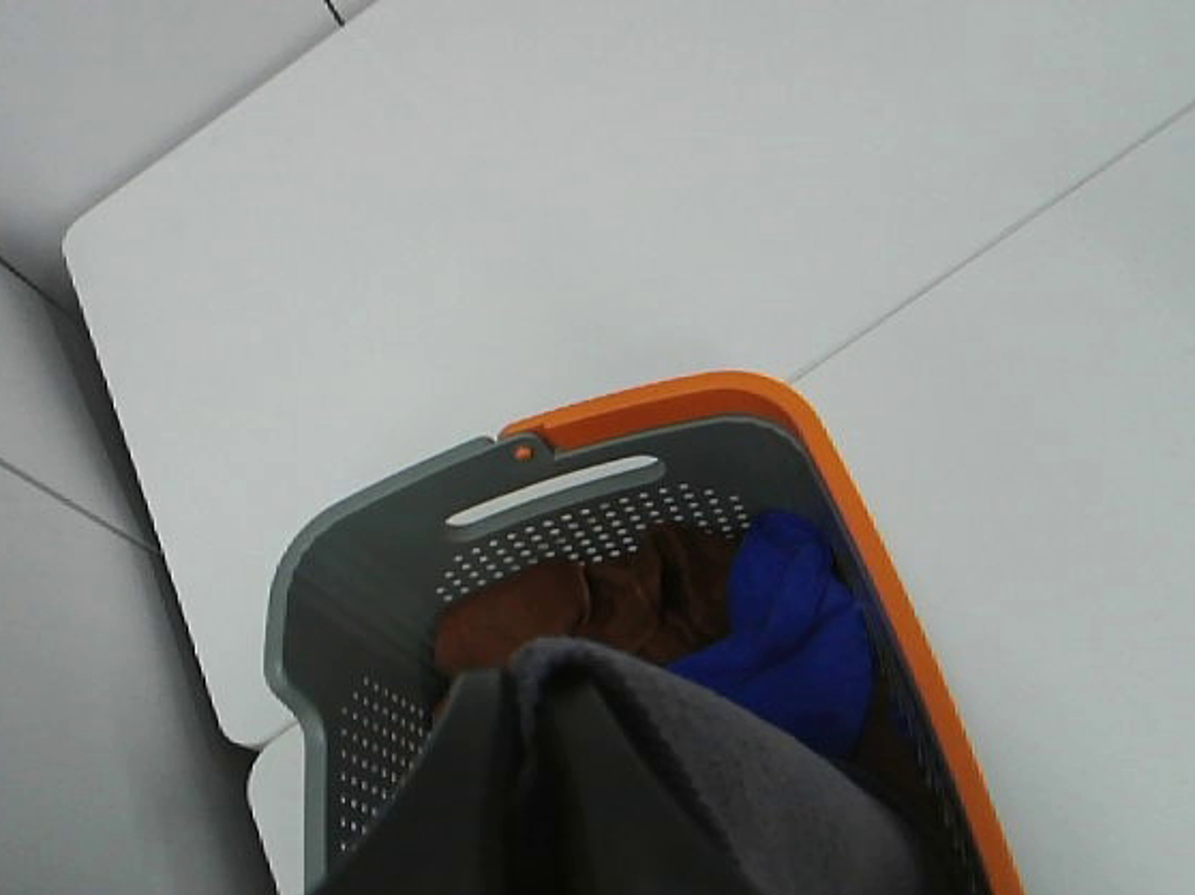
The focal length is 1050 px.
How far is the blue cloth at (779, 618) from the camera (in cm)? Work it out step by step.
Physical span ~ 7.8 cm
Endpoints: (728, 590), (873, 670)
Apparent span = sqrt((873 - 728)**2 + (670 - 590)**2) = 166 px
Distance from the camera = focal length * physical span / apparent span = 1050 * 7.8 / 166 = 49.3 cm
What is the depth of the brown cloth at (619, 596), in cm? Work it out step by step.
Physical span ~ 14.6 cm
Endpoints: (452, 605), (723, 591)
Apparent span = sqrt((723 - 452)**2 + (605 - 591)**2) = 271 px
Distance from the camera = focal length * physical span / apparent span = 1050 * 14.6 / 271 = 56.6 cm
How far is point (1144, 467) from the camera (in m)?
0.562
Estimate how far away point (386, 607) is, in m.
0.546
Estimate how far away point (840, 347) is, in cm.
66.1
